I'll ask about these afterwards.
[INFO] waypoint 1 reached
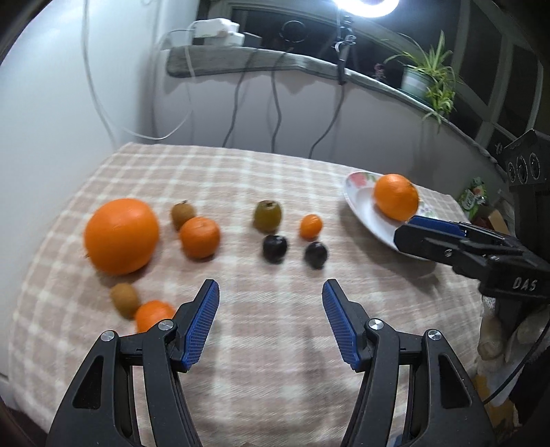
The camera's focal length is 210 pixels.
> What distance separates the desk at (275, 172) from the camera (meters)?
It's 0.318 m away.
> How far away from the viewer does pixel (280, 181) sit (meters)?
About 0.301 m from the camera.
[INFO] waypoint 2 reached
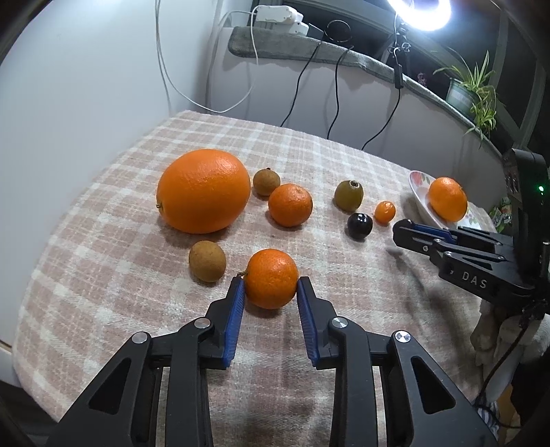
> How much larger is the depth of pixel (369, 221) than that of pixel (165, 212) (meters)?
Something like 0.054 m.
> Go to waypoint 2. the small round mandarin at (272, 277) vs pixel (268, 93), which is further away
Pixel (268, 93) is more distant.
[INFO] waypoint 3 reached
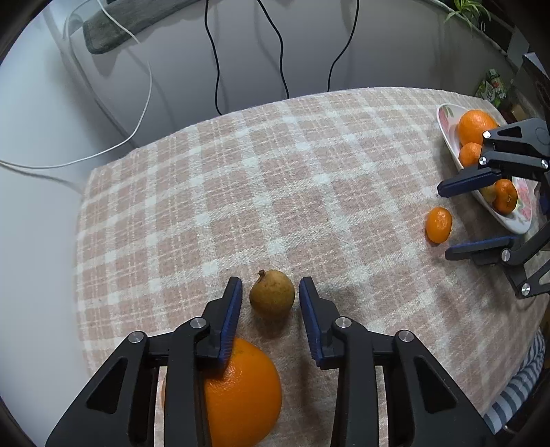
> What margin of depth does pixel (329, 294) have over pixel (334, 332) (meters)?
My estimate is 0.057 m.
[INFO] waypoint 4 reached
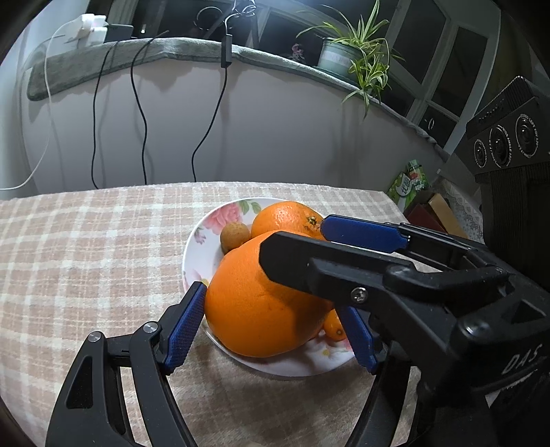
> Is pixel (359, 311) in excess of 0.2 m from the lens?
no
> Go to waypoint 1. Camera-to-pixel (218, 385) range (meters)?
Approximately 0.112 m.
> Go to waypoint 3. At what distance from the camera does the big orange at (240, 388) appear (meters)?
0.070 m.
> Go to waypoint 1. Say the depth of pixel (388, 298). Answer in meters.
Depth: 0.186 m.
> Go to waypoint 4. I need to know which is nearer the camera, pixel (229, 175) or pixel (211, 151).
Pretty sure it's pixel (211, 151).
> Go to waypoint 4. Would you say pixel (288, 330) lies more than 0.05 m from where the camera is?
yes
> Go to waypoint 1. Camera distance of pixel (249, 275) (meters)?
Close to 0.184 m.
